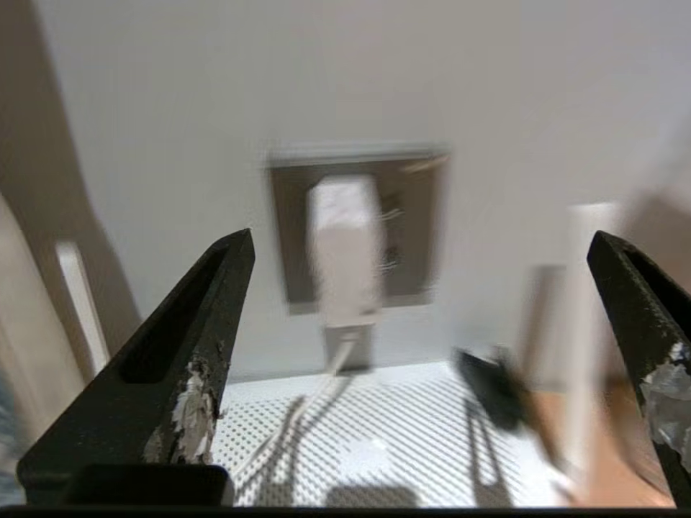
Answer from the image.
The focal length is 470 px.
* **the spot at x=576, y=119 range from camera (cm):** 24.2
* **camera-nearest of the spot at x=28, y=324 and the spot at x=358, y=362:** spot at x=28, y=324
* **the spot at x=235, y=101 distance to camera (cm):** 23.1
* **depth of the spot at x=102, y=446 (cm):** 6.3
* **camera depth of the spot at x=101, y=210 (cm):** 25.1
